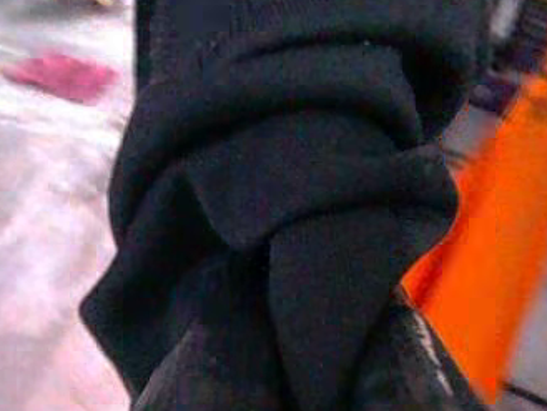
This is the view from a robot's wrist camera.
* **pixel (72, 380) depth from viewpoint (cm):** 101
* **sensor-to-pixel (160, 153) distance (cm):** 8
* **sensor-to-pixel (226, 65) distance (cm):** 8
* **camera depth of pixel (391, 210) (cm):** 7
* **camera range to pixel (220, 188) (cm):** 8
